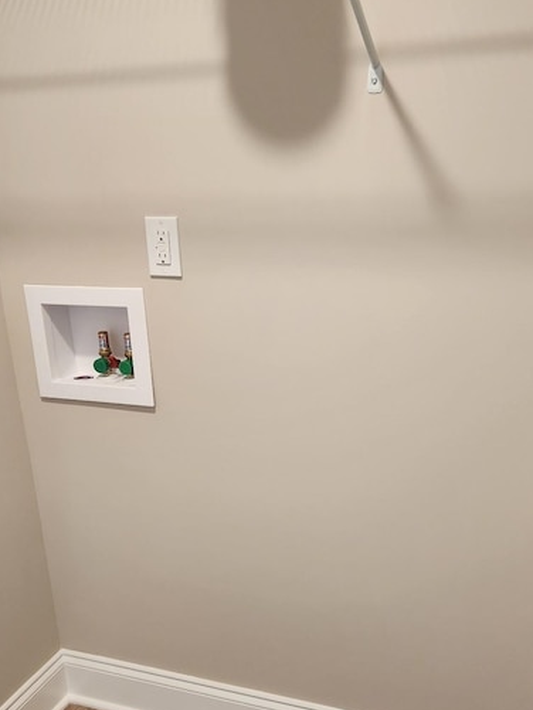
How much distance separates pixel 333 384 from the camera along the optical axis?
60.1 inches

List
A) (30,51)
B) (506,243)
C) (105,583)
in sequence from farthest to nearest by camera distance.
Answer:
(105,583) → (30,51) → (506,243)

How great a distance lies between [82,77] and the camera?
1562 mm

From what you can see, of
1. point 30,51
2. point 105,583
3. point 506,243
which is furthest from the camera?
point 105,583

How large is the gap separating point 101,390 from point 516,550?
920 millimetres

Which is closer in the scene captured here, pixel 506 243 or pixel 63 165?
pixel 506 243

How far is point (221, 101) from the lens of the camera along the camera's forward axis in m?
1.47

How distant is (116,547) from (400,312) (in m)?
0.90

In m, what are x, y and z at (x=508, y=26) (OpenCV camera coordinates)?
(0.37, -0.50, 1.26)

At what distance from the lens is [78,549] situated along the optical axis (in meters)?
1.90

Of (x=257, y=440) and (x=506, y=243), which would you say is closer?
(x=506, y=243)

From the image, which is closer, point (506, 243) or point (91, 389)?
point (506, 243)

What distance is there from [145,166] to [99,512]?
0.80 metres

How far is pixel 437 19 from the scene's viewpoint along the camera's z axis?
130cm

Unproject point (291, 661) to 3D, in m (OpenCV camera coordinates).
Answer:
(0.06, 0.69, 1.75)

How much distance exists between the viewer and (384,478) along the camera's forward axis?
154 cm

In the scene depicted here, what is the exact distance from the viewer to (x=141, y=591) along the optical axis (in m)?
1.87

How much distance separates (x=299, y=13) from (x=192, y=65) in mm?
218

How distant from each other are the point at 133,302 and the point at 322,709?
100 cm

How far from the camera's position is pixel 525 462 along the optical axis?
143cm

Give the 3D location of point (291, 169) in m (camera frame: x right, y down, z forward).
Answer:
(0.04, -0.33, 1.45)

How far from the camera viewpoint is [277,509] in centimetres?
166

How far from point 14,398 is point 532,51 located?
1266 mm
